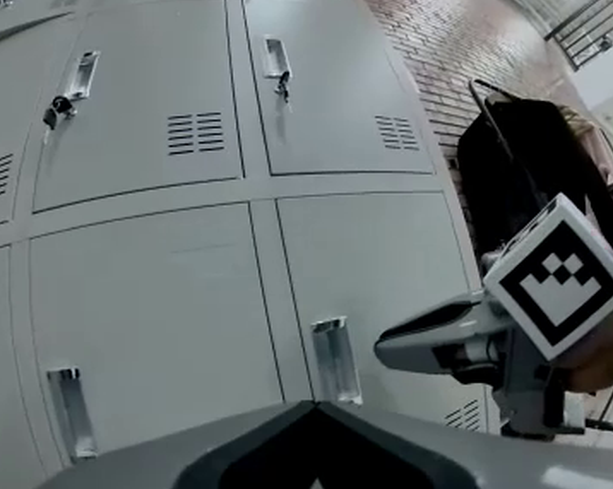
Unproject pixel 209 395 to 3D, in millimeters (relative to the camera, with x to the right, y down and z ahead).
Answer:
(-99, 152, 225)

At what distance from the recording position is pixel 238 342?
0.817 feet

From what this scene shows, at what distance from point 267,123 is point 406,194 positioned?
0.707 ft

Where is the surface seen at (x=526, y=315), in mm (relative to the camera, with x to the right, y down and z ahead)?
(126, 37, 118)

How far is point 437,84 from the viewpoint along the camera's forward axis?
3.806 feet

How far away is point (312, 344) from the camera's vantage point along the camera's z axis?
10.56 inches

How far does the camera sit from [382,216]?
0.339 m

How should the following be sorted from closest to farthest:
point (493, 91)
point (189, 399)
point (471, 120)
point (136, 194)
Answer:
1. point (189, 399)
2. point (136, 194)
3. point (493, 91)
4. point (471, 120)

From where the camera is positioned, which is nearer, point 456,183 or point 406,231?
point 406,231

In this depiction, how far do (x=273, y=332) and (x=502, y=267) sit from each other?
0.216 meters

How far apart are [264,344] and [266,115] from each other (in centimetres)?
29.3

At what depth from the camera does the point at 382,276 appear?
1.032ft

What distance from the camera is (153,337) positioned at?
0.228m

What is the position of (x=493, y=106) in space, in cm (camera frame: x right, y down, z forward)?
(77.4, -59.6, 89.6)

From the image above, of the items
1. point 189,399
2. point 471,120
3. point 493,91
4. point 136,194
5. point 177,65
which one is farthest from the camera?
point 471,120

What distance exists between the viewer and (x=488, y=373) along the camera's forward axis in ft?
0.493

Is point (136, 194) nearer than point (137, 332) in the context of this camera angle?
No

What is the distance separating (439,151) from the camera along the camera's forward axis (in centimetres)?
40.9

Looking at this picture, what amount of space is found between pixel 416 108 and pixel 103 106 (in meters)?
0.492

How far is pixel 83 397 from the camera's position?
0.614 ft

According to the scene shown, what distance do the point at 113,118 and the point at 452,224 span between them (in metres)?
0.503

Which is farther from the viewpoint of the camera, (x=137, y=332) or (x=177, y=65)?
(x=177, y=65)

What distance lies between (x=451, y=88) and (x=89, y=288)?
164.7 cm
